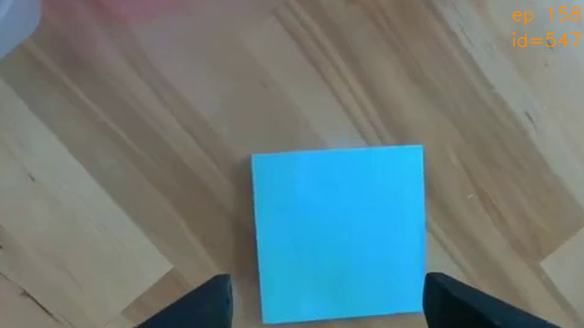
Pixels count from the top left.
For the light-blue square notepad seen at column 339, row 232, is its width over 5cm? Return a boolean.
True
